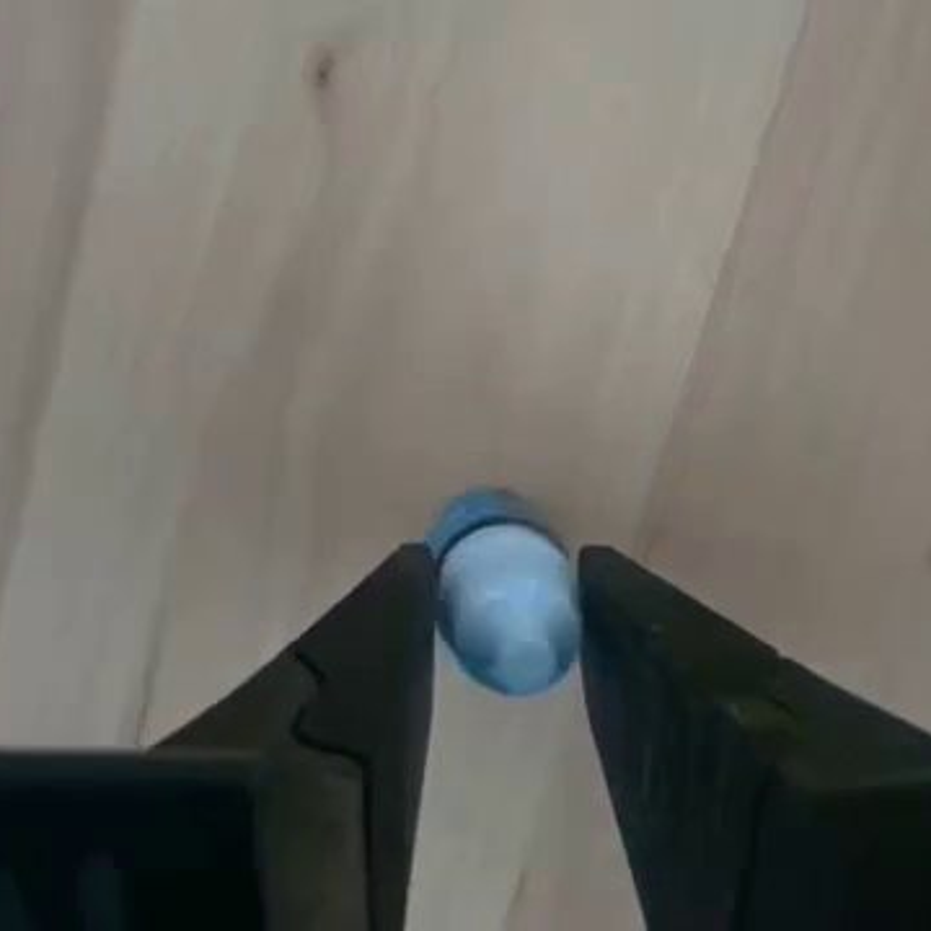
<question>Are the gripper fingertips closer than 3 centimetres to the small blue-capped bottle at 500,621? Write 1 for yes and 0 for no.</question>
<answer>1</answer>
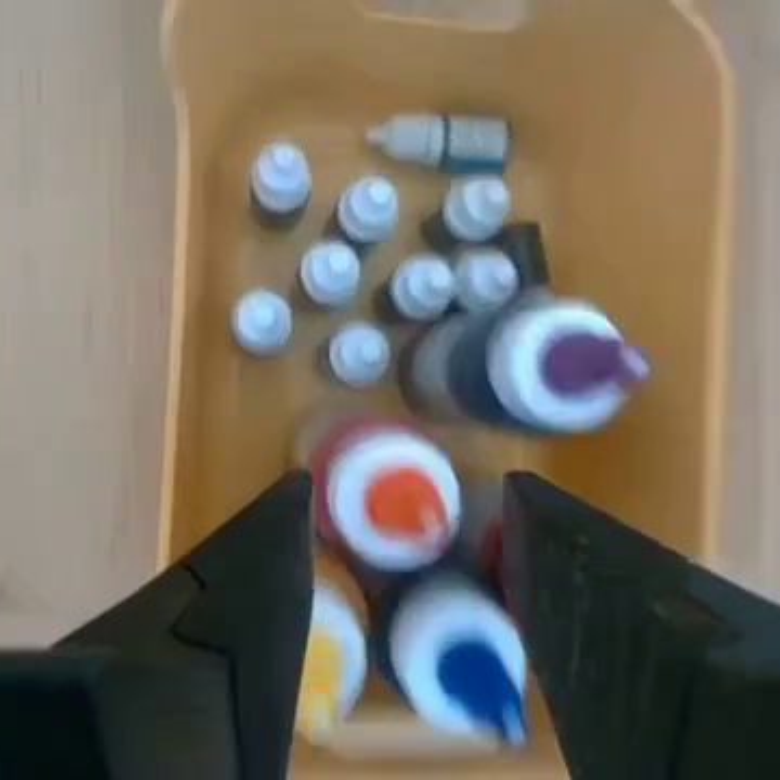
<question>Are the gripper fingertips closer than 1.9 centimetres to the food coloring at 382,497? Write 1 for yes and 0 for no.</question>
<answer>0</answer>
